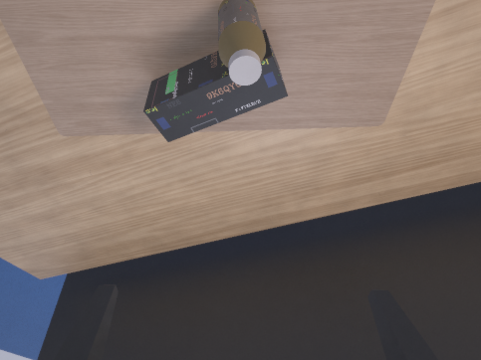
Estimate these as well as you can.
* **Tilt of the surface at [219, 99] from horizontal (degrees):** 0
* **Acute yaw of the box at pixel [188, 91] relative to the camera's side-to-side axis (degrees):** 23
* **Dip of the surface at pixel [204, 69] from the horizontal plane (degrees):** 90
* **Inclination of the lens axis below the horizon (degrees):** 42
